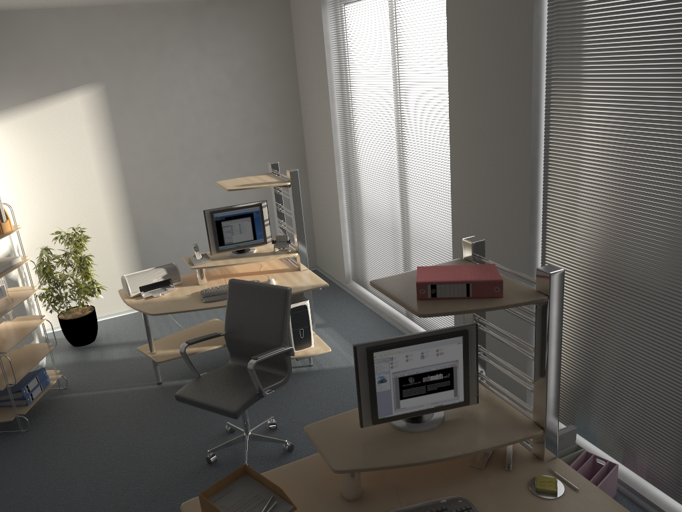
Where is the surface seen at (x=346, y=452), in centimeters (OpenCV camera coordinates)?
(2, 78, 235)

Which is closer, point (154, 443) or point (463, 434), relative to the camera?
point (463, 434)

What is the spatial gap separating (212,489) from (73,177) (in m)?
4.30

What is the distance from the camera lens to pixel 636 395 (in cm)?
311

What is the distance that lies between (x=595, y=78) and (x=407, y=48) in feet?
5.84

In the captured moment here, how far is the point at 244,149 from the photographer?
20.7 ft

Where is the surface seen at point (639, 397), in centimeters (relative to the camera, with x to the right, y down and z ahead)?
(156, 74, 310)

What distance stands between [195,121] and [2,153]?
178cm

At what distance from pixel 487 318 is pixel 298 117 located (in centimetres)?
341

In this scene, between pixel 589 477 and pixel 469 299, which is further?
pixel 589 477

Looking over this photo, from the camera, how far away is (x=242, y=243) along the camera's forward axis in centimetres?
486

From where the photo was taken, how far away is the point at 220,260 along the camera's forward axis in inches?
189

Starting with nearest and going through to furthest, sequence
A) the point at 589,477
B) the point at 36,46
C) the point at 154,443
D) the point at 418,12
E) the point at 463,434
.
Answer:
the point at 463,434 → the point at 589,477 → the point at 154,443 → the point at 418,12 → the point at 36,46

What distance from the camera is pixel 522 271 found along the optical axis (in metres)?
3.63

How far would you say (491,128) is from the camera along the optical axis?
362 centimetres

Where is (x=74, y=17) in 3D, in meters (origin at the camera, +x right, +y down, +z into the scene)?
(-2.41, -2.16, 5.34)

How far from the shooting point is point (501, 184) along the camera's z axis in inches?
143

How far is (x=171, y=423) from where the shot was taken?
4.23 meters

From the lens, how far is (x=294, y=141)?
6518 mm

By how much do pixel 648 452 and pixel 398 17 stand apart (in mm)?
3329

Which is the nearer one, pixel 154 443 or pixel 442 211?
pixel 154 443

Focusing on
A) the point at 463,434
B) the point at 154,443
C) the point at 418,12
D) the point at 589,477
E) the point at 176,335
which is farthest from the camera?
the point at 176,335

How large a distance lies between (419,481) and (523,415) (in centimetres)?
52
